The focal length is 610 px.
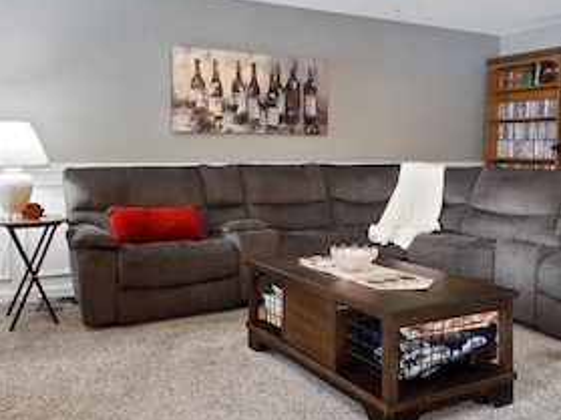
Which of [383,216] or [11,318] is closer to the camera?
[11,318]

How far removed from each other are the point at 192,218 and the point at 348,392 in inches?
81.7

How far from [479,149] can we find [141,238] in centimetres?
392

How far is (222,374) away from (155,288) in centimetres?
103

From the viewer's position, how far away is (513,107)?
602 centimetres

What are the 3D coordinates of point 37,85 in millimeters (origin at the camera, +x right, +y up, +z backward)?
(-1719, 893, -4280)

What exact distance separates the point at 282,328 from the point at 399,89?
11.6 ft

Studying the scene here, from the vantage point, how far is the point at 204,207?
4.55m

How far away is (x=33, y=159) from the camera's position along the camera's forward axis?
3735 mm

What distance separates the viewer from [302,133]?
535 cm

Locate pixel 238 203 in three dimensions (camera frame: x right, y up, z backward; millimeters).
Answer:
(-322, 62, -4710)

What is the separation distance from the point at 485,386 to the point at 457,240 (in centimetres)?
184

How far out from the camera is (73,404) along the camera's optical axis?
8.31ft

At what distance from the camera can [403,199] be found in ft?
16.2

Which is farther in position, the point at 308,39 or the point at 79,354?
the point at 308,39

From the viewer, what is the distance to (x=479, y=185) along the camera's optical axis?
182 inches

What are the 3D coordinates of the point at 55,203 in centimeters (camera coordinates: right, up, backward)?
(-162, 6, -445)

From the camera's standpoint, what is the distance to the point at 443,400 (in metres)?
2.34

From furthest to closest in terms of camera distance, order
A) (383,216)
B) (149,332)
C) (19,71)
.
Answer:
(383,216) > (19,71) > (149,332)

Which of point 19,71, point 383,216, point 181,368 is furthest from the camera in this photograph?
point 383,216

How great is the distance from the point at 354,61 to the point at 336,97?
1.29 feet

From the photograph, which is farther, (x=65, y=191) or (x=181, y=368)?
(x=65, y=191)

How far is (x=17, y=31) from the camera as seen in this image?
164 inches
